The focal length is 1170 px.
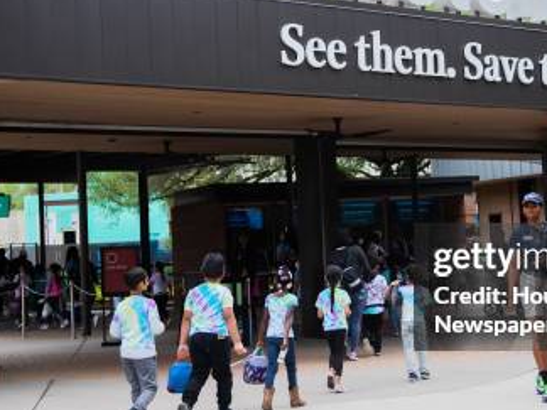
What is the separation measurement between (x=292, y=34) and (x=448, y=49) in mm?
3007

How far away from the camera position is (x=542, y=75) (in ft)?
61.9

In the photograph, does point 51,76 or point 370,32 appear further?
point 370,32

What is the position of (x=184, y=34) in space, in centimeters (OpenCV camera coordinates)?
(-112, -215, 1480)

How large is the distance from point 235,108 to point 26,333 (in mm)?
9641

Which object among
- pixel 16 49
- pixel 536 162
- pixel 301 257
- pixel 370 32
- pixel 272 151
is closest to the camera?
pixel 16 49

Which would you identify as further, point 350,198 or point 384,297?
point 350,198

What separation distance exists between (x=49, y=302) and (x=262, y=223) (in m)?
5.29

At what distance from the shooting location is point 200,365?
1089 cm

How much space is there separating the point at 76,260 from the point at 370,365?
1484 centimetres

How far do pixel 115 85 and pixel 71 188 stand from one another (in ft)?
203

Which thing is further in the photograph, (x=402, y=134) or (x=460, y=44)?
(x=402, y=134)

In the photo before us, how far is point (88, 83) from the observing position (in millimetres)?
14010

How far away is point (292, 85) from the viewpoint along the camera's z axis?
15869mm

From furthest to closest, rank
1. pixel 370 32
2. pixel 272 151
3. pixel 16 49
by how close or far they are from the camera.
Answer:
pixel 272 151 > pixel 370 32 > pixel 16 49

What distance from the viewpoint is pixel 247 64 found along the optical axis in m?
15.4

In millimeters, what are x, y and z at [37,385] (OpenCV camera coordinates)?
(-2999, 2301, 15149)

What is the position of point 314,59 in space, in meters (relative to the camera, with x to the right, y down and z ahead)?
(0.57, -2.00, 16.05)

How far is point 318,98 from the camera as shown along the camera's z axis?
16.6 m

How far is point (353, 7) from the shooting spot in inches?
657

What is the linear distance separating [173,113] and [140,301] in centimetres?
835

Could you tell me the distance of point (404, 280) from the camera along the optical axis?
1430 cm
